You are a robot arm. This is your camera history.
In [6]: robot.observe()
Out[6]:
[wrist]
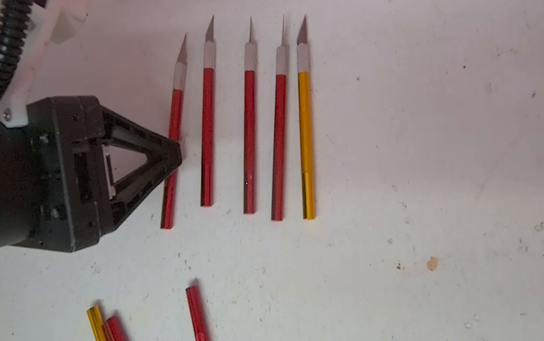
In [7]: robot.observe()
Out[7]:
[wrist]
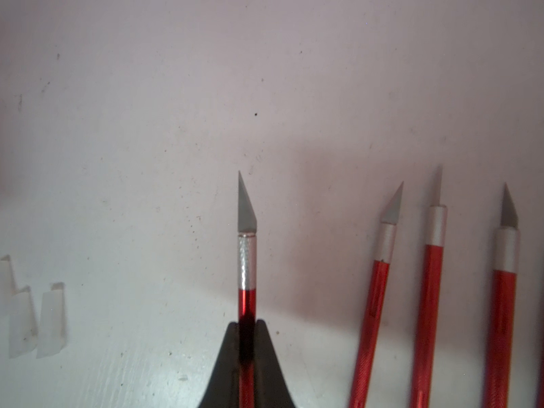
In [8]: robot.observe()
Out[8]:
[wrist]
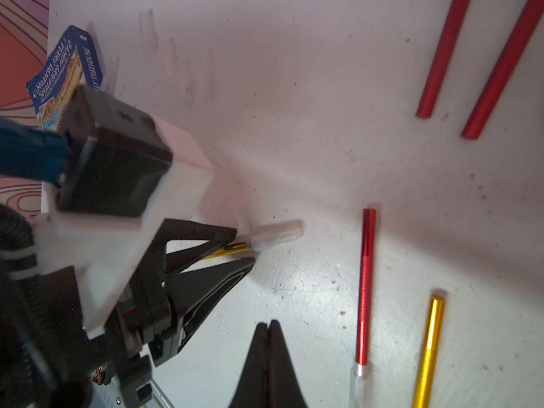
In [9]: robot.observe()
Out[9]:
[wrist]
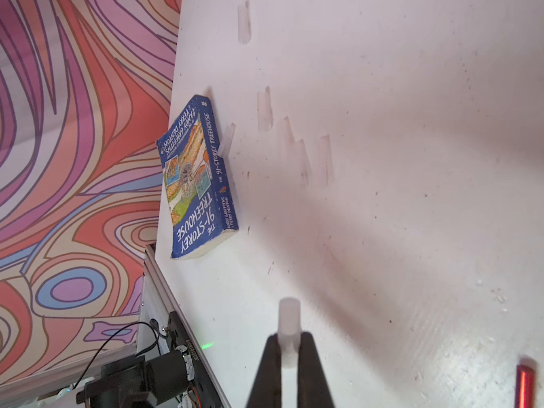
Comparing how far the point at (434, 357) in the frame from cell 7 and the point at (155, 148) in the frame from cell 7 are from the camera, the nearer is the point at (434, 357) in the frame from cell 7.
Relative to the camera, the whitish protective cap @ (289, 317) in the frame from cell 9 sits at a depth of 0.096 m.
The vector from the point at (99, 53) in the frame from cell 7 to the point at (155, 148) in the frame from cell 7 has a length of 0.108 m.
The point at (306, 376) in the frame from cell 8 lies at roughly 0.067 m from the camera.
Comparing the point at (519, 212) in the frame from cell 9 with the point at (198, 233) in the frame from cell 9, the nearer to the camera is the point at (519, 212) in the frame from cell 9.
